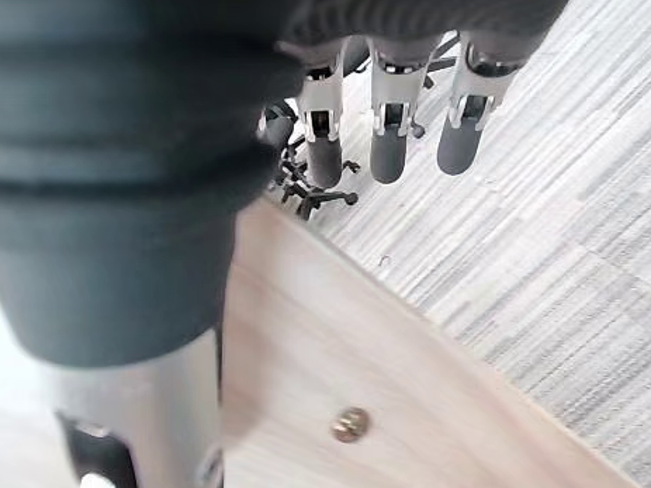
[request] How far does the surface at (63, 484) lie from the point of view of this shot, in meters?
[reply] ~0.085 meters
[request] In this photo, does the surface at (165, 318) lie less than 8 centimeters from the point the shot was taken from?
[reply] Yep
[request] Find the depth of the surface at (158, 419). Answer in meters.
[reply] ~0.061 meters
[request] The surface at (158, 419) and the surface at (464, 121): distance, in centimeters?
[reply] ~15.1 centimeters
